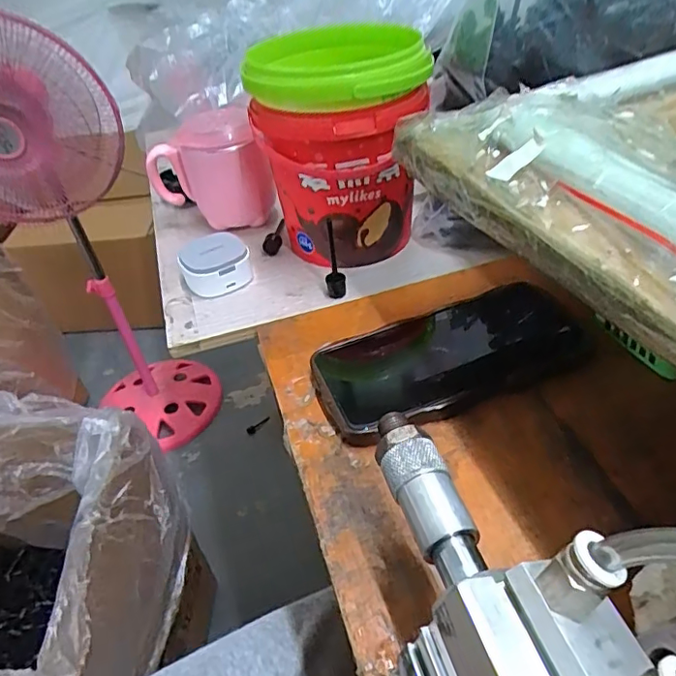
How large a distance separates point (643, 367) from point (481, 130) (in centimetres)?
17.1

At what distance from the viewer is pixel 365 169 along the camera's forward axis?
1.280 feet

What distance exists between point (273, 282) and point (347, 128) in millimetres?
137

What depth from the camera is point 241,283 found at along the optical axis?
1.441 feet

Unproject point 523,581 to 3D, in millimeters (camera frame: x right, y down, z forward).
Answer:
(51, 66, 150)

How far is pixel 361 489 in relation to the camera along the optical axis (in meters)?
0.285

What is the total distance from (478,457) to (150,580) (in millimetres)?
453

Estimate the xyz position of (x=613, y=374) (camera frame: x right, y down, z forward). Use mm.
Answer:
(164, 22, 325)

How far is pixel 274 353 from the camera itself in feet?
1.224

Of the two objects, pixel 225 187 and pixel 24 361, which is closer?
pixel 225 187

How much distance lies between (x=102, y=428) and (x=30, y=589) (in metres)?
0.366

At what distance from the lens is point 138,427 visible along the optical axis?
0.695 m

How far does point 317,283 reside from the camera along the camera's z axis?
0.438 m

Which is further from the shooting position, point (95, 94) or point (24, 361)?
point (24, 361)

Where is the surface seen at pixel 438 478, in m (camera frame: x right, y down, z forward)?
(0.037, 0.052, 0.201)

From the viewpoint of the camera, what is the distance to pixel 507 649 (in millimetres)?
139

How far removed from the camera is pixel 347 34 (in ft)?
1.416

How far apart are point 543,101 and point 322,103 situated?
14.8 cm

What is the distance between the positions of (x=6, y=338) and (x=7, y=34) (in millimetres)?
551

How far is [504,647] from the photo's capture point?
0.139 m

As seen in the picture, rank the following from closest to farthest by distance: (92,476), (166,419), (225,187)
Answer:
(225,187), (92,476), (166,419)

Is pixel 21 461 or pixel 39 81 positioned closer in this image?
pixel 21 461

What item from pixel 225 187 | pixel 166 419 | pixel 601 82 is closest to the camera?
pixel 601 82
